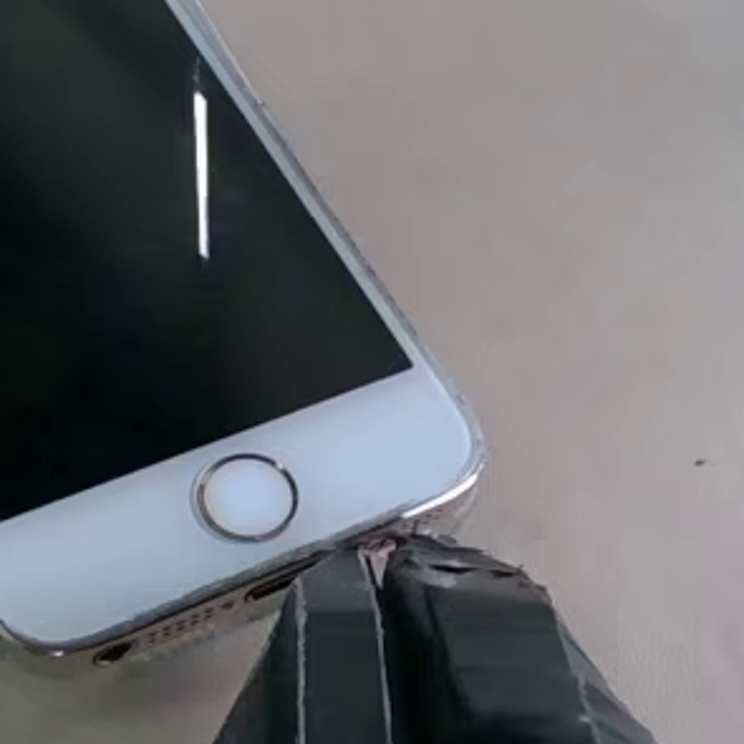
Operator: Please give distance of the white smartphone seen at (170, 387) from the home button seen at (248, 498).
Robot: 1.7 centimeters
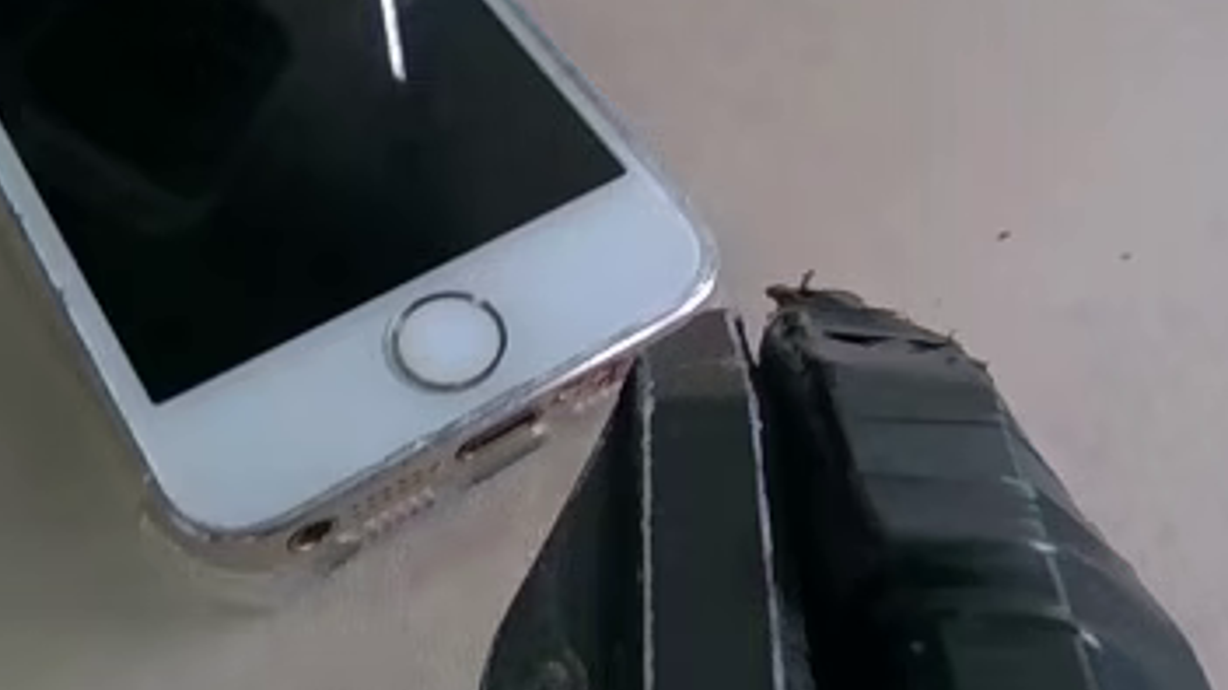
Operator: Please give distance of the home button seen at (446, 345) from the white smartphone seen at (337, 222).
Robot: 1.8 centimeters
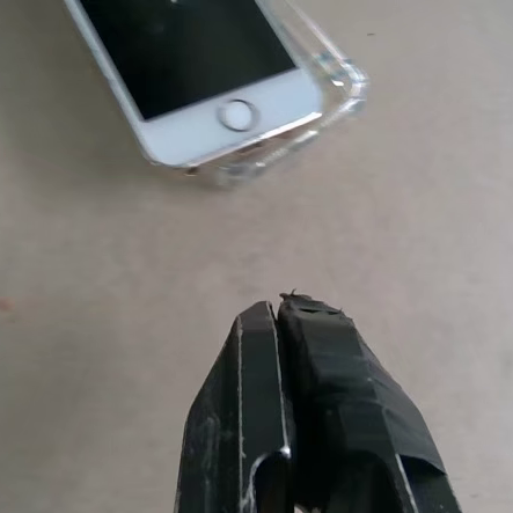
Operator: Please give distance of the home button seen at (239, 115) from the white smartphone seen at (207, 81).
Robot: 1.4 centimeters
